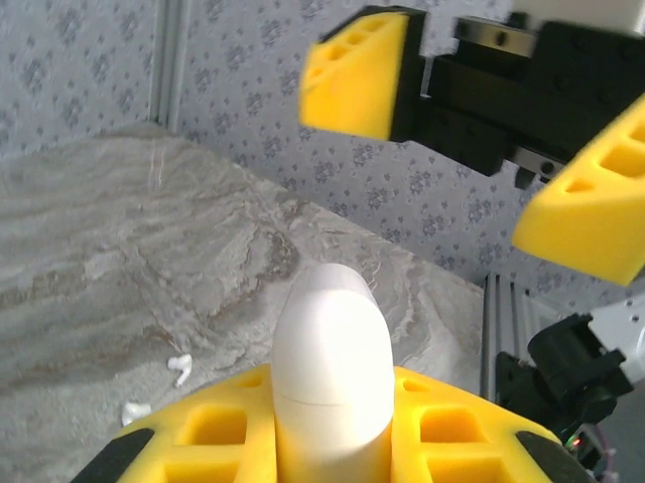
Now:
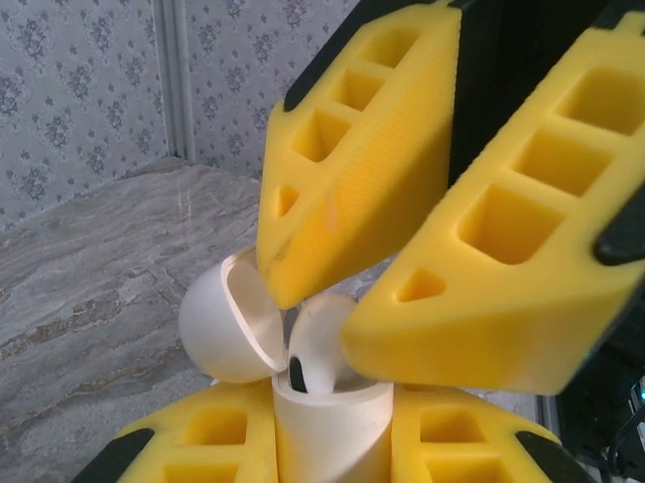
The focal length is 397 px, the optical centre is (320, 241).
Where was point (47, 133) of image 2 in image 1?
[23, 75]
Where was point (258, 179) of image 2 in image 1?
[240, 164]
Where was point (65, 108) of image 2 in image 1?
[47, 51]
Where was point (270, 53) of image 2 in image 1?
[277, 41]
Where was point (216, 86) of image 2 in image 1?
[213, 59]
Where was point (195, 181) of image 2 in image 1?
[175, 155]
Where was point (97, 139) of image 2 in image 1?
[76, 90]
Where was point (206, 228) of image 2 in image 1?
[183, 210]
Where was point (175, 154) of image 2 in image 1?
[156, 120]
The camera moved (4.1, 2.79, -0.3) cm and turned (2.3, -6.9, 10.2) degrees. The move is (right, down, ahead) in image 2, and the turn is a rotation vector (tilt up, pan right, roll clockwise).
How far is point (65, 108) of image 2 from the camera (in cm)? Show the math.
In image 1: (47, 51)
Lens distortion: small
Without the rotation = (47, 51) rotated by (-2.3, 6.9, -10.2) degrees = (91, 126)
Disparity in x = 91 - 65 = 26 px
Pixels from centre = 91 - 320 = -229 px
Depth = (focal length * move right - pixels from centre * move ahead) / disparity = (397 * 4.1 - (-229) * (-0.3)) / 26 = (1627.7 - 68.7) / 26 = 1559 / 26 = 60.0 cm
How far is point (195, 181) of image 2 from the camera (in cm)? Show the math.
In image 1: (175, 155)
Lens distortion: small
Without the rotation = (175, 155) rotated by (-2.3, 6.9, -10.2) degrees = (217, 196)
Disparity in x = 217 - 195 = 22 px
Pixels from centre = 217 - 320 = -103 px
Depth = (focal length * move right - pixels from centre * move ahead) / disparity = (397 * 4.1 - (-103) * (-0.3)) / 22 = (1627.7 - 30.9) / 22 = 1596.8 / 22 = 72.6 cm
